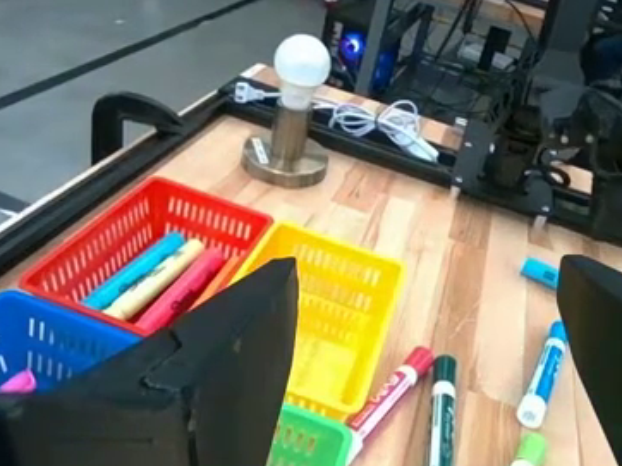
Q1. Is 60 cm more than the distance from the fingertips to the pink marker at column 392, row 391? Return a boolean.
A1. true

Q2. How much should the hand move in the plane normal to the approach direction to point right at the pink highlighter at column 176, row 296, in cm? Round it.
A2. To line the gripper up with the pink highlighter at column 176, row 296 in its own frame, it should move 17 cm left and 16 cm down.

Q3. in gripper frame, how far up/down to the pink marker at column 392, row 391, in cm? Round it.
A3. The up/down offset of the pink marker at column 392, row 391 from the tool axis, in the end effector's frame, is 22 cm down.

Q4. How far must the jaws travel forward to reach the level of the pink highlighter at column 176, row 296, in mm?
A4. About 267 mm, forward only.

